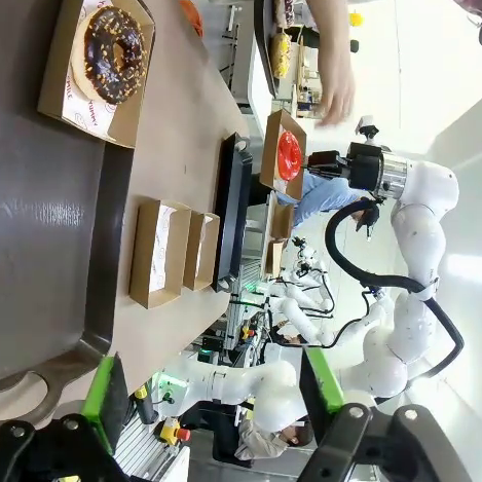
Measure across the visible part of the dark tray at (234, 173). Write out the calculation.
True size ≈ 40.4 cm
Edges: (222, 289), (238, 136)
Size in the image = √((238 - 222)² + (289 - 136)²) = 154 px
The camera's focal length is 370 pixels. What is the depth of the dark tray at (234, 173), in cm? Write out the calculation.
Distance from the camera = focal length × true size / size in the image = 370 × 40.4 / 154 = 97.1 cm
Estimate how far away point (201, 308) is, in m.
0.89
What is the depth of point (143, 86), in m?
0.37
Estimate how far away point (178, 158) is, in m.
0.62
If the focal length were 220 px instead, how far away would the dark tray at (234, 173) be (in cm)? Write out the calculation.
Distance from the camera = focal length × true size / size in the image = 220 × 40.4 / 154 = 57.7 cm
